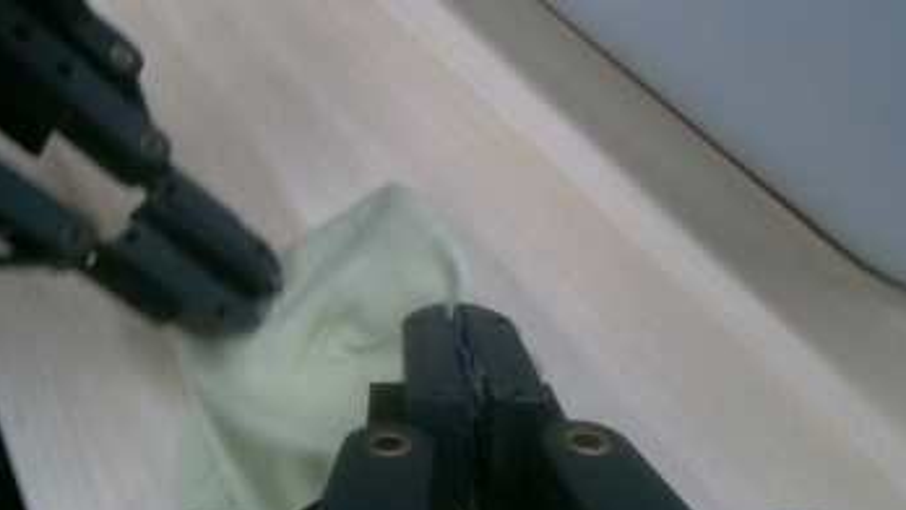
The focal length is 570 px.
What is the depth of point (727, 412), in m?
0.153
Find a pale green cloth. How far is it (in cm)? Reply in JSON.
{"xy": [279, 378], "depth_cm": 16.5}
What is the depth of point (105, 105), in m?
0.137
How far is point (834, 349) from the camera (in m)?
0.159
